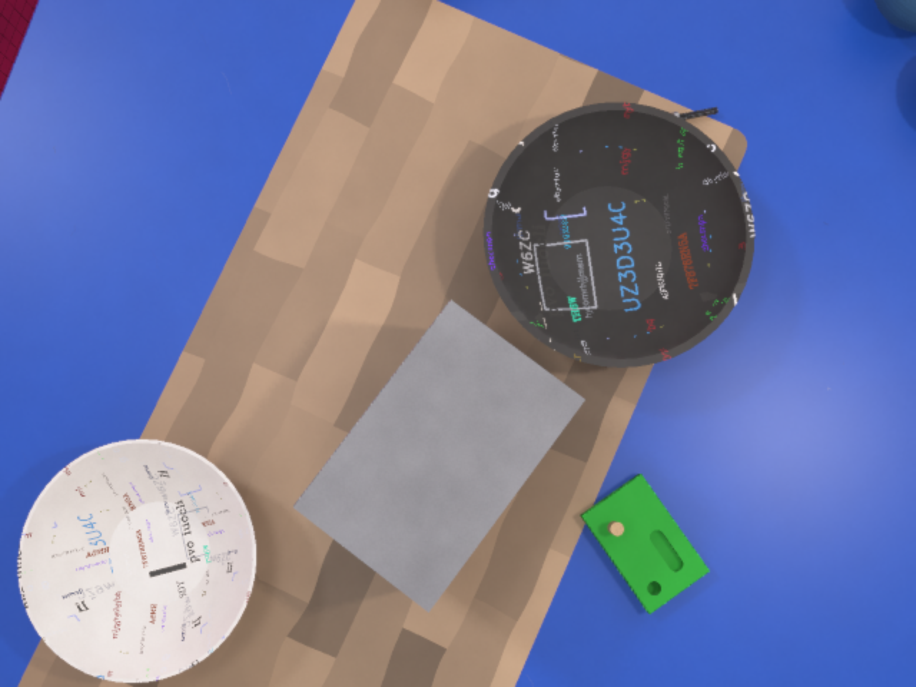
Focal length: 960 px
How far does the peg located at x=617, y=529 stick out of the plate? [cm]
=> approximately 1.0 centimetres
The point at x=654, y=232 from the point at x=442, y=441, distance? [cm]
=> approximately 18.3 centimetres
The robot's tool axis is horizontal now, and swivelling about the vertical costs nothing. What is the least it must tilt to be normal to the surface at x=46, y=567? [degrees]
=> approximately 40 degrees
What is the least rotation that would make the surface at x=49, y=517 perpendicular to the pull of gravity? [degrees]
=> approximately 51 degrees
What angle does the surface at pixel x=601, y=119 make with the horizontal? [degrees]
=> approximately 63 degrees
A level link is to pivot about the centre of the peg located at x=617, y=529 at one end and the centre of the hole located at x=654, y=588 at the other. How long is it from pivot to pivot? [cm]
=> approximately 3.6 centimetres
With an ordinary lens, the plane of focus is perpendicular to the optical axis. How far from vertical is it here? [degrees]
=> approximately 83 degrees
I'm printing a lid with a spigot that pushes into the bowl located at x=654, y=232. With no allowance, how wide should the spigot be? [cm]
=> approximately 12.7 centimetres
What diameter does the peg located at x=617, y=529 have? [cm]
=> approximately 0.7 centimetres
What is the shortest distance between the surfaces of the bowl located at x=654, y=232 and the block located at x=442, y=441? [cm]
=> approximately 1.7 centimetres
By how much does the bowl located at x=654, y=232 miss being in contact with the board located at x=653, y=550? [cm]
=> approximately 6.2 centimetres
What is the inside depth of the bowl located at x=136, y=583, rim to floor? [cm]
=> approximately 3.4 centimetres
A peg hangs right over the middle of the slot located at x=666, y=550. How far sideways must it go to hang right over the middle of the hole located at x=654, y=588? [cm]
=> approximately 2.0 centimetres
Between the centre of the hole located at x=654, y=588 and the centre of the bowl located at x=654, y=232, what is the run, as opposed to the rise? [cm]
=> approximately 17.8 centimetres
